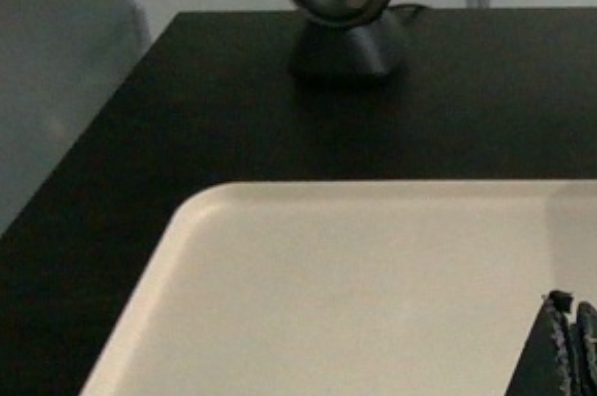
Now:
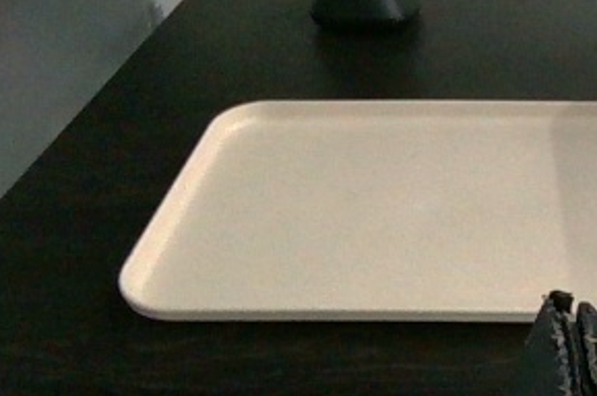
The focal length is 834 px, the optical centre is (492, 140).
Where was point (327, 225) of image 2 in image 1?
[301, 344]
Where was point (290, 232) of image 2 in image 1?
[260, 353]
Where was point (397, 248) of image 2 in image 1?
[378, 374]
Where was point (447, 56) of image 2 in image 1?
[433, 117]
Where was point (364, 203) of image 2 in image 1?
[343, 313]
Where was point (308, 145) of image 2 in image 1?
[282, 237]
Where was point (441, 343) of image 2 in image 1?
out of view
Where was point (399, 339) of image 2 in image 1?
out of view
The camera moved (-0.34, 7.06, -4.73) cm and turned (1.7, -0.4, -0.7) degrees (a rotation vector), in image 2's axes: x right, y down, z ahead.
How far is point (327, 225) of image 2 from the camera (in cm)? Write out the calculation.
In image 1: (301, 344)
Lens distortion: small
Without the rotation = (301, 344) rotated by (-1.7, 0.4, 0.7) degrees = (303, 368)
Parallax in y = 368 − 225 = 143 px
Pixels from centre = 368 − 140 = 228 px
Depth = (focal length × move down − pixels from centre × move ahead) ÷ parallax = (834 × 7.06 − 228 × (-4.73)) ÷ 143 = (5888.04 − (-1078.44)) ÷ 143 = 6966.48 ÷ 143 = 48.7 cm
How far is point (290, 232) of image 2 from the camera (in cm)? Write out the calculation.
In image 1: (260, 353)
Lens distortion: small
Without the rotation = (260, 353) rotated by (-1.7, 0.4, 0.7) degrees = (262, 376)
Parallax in y = 376 − 232 = 144 px
Pixels from centre = 376 − 140 = 236 px
Depth = (focal length × move down − pixels from centre × move ahead) ÷ parallax = (834 × 7.06 − 236 × (-4.73)) ÷ 144 = (5888.04 − (-1116.28)) ÷ 144 = 7004.32 ÷ 144 = 48.6 cm
